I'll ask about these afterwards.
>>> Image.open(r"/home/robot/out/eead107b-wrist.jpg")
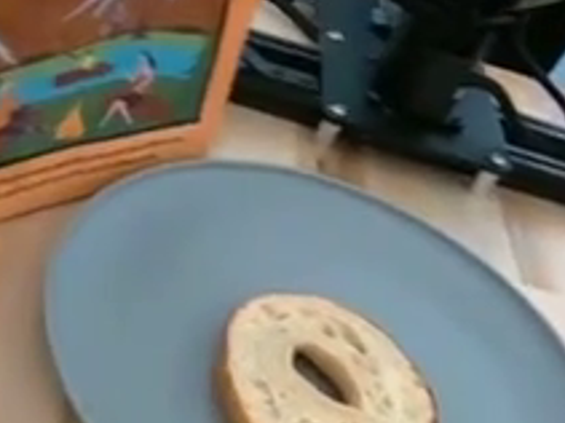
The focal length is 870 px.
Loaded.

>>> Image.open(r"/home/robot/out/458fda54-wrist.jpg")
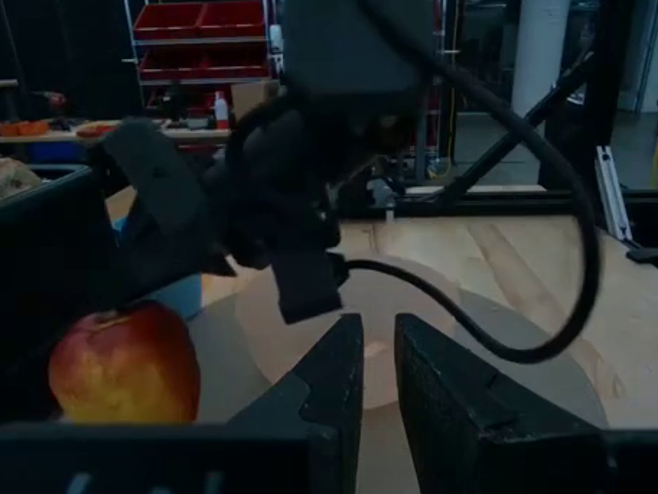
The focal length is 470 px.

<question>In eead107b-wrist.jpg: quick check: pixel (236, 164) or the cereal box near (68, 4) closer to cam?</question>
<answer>the cereal box near (68, 4)</answer>
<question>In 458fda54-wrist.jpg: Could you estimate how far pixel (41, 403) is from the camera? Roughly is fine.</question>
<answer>about 344 mm</answer>
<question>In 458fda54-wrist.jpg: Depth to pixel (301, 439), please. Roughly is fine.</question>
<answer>about 35 mm</answer>
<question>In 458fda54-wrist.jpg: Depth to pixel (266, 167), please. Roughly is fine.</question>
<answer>about 240 mm</answer>
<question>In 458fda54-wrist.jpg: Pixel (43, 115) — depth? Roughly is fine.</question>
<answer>about 3639 mm</answer>
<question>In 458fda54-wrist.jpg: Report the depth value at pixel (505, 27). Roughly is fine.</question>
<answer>about 4271 mm</answer>
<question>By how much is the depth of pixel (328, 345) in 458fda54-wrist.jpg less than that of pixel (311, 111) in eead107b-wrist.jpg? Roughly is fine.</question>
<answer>503 mm</answer>
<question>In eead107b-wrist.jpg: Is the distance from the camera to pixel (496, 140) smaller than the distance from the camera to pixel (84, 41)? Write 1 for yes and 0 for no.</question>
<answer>0</answer>
